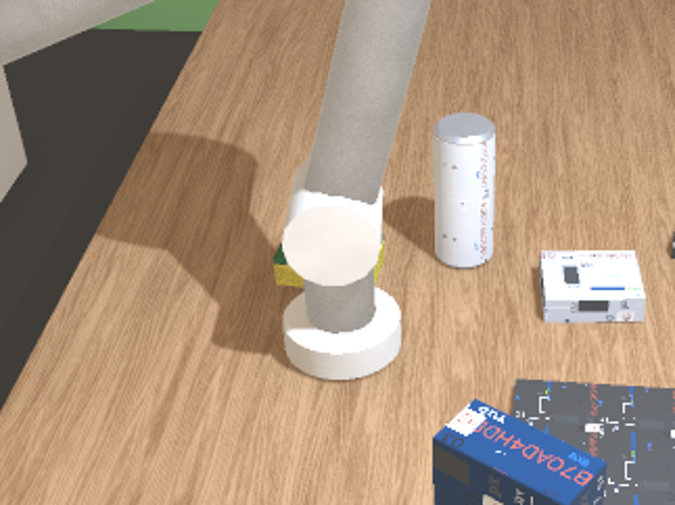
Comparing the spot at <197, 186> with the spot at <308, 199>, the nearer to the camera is the spot at <308, 199>.
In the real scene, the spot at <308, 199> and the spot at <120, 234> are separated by 33 cm, point to point.
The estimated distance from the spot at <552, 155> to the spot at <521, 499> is 68 cm.
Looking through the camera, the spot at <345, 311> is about 91 cm away.
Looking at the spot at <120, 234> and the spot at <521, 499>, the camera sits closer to the spot at <521, 499>.
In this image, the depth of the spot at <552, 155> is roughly 120 cm.
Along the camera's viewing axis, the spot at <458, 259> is 103 cm out.
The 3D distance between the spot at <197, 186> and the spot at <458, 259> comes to 30 cm.
